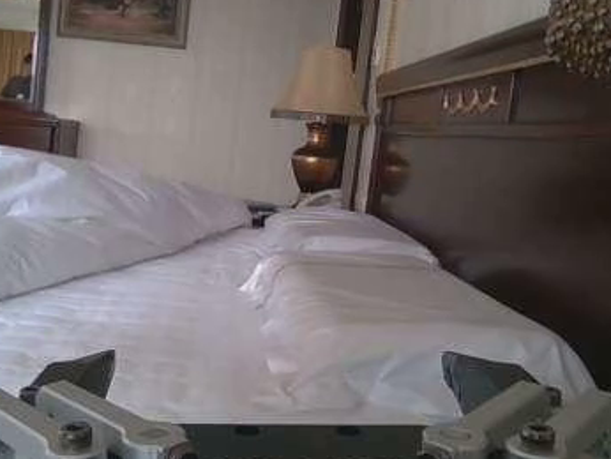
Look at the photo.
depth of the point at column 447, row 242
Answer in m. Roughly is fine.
1.80 metres
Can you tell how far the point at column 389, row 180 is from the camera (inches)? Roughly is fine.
96 inches
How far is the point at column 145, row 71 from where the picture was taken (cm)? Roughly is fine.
419 centimetres
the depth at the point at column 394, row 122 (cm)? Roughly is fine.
241 centimetres
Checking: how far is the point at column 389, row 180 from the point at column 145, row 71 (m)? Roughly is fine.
2.32 metres
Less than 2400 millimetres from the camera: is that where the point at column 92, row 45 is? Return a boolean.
false
